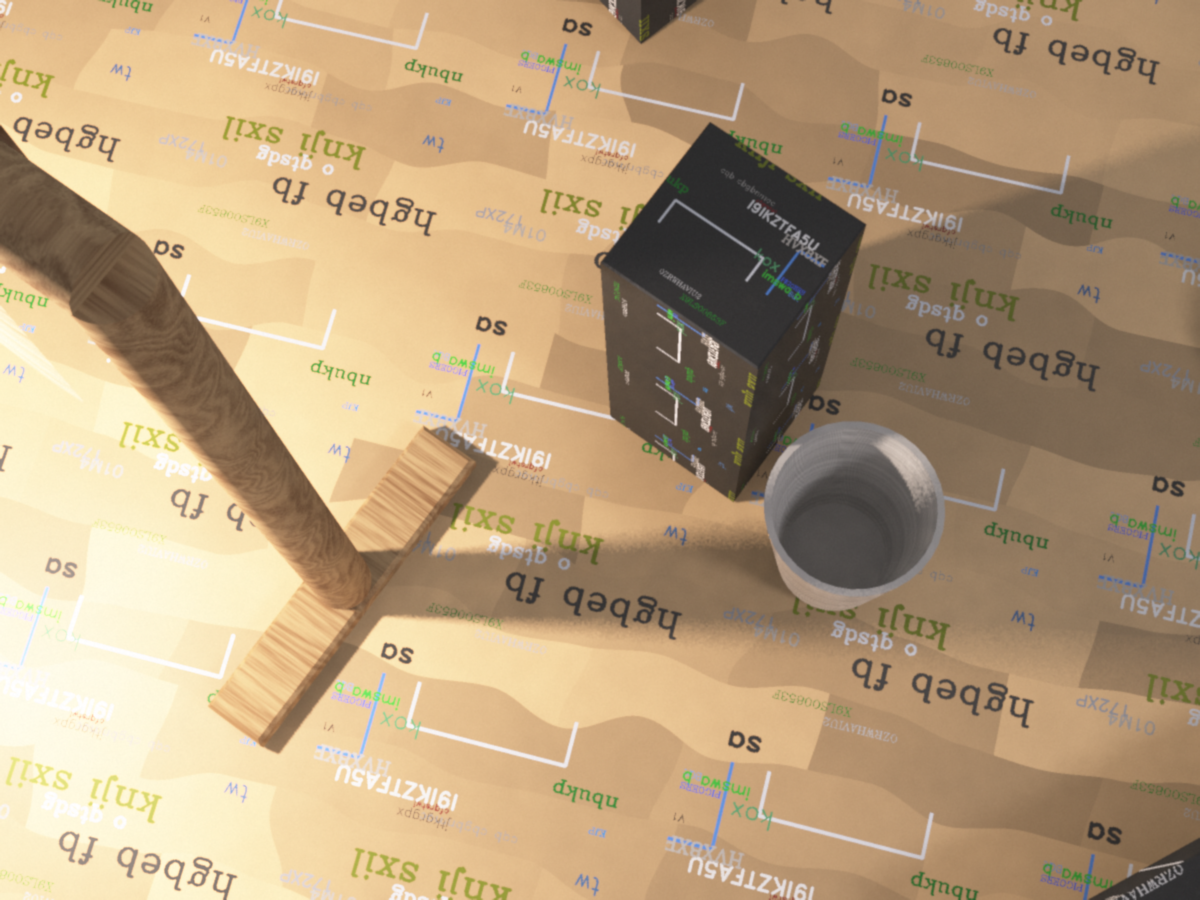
the surface at <1126, 859> camera range: 82 centimeters
spatial distance the surface at <194, 648> to the cup @ <852, 514>: 31 centimeters
depth reading for the box @ <724, 308>: 68 centimeters
the cup @ <852, 514> depth value: 86 centimeters
camera range to the surface at <13, 888>: 83 centimeters
the surface at <283, 567> vs the surface at <725, 342> nearer camera: the surface at <725, 342>
